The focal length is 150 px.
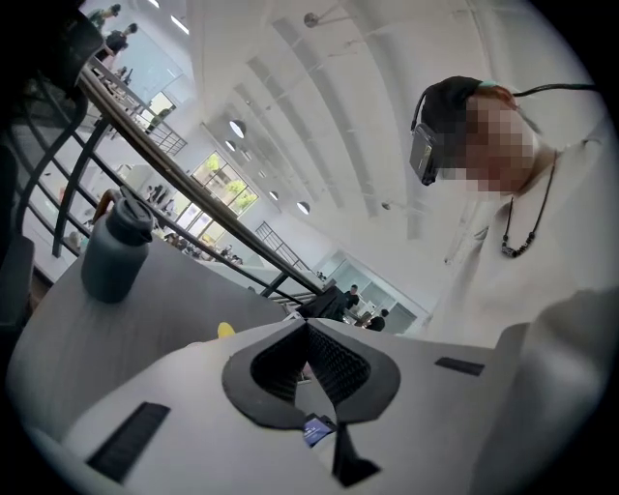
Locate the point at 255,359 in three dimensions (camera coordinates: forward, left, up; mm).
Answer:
(56, 24, -51)

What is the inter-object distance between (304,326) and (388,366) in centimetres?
6.0

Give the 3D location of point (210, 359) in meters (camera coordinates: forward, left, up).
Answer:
(0.048, 0.043, -0.048)

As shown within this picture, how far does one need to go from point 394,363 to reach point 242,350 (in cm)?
7.0

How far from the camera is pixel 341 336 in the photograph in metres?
0.08

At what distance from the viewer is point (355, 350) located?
2.46 inches

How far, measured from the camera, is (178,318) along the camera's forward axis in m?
0.32

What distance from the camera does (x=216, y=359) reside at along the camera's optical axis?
0.159 ft

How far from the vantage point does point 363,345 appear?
2.58 inches

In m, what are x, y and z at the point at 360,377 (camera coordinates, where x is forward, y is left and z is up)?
(0.054, -0.025, -0.061)

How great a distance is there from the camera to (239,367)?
46 mm

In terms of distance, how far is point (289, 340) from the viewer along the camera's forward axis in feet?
0.27

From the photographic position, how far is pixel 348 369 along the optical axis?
62mm

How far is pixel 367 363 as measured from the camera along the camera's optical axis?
5.2 cm
